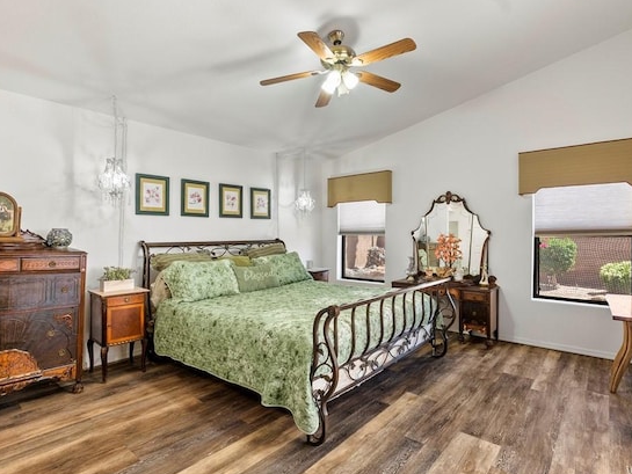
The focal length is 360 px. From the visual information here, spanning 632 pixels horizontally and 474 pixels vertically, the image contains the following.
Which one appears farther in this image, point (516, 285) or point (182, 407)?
point (516, 285)

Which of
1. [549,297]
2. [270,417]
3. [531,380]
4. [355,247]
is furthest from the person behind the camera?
[355,247]

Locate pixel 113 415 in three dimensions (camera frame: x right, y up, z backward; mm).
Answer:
(-1501, -1322, -2724)

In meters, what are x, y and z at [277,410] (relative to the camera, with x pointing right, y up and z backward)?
(-0.29, -1.32, -2.77)

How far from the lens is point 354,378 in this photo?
269 cm

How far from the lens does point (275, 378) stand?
2463 mm

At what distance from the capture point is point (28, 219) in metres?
3.29

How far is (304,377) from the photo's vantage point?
230 cm

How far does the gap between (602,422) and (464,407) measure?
92 centimetres

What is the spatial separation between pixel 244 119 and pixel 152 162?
1151 mm

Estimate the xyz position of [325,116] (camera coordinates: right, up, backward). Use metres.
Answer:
(0.12, 1.50, -4.51)

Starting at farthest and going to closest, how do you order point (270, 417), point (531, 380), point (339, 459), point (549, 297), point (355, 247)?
point (355, 247) > point (549, 297) > point (531, 380) > point (270, 417) > point (339, 459)

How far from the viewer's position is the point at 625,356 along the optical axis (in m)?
2.95

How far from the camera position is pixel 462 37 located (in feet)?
10.6

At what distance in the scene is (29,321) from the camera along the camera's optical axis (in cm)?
283

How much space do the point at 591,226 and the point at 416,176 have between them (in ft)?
7.06

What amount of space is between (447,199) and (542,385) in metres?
2.49

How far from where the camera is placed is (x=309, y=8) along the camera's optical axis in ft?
8.61

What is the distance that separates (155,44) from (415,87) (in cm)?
268

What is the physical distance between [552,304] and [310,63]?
12.2ft

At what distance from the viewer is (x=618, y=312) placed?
2863 millimetres
